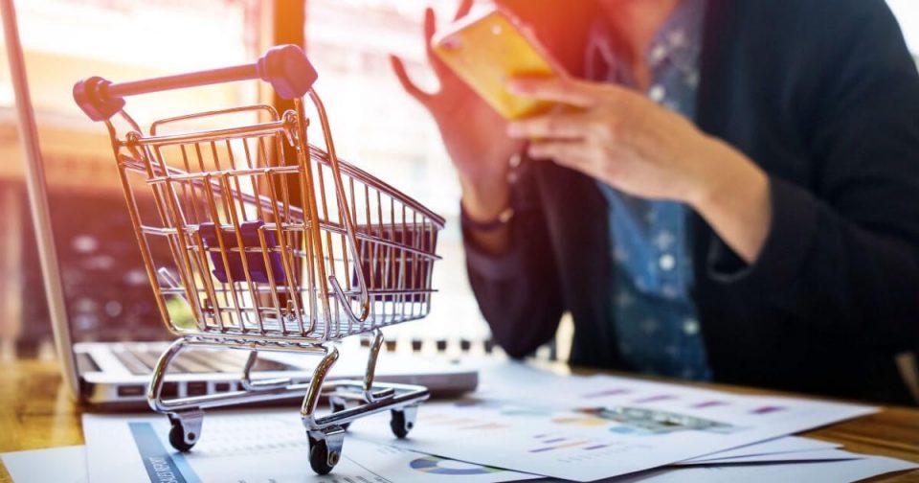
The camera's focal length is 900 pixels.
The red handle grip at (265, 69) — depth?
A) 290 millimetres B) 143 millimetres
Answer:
A
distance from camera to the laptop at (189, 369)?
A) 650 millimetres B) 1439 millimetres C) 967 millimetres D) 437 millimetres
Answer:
D
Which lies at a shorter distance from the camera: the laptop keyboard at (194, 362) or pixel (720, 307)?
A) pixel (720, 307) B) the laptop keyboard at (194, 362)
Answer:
B
